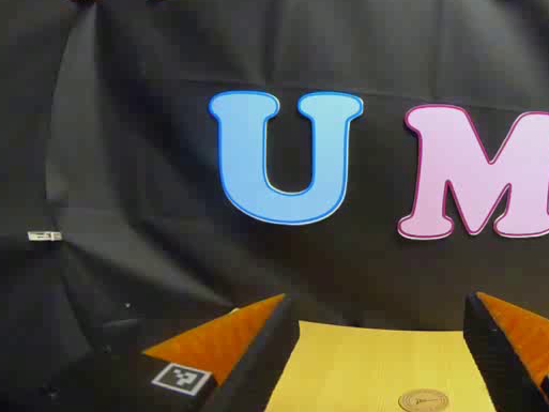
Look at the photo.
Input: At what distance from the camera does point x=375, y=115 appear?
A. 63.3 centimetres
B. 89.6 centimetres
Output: A
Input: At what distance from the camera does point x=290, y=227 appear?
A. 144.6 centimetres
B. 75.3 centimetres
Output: B
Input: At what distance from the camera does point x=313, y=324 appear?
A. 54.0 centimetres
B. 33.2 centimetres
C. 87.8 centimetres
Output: C
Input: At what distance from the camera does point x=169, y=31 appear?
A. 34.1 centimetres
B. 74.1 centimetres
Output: B
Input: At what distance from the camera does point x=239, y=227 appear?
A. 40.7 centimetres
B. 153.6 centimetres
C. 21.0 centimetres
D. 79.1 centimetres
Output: D
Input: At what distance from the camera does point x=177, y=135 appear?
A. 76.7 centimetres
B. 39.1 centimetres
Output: A
